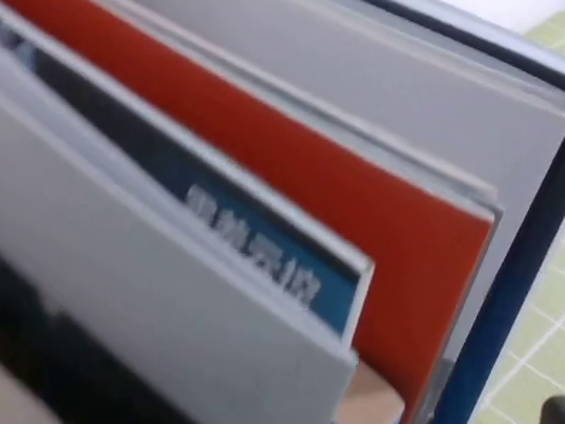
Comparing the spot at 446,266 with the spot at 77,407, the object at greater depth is the spot at 77,407.
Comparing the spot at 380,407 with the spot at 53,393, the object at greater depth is the spot at 53,393.
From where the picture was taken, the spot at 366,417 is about 22.6 centimeters away.
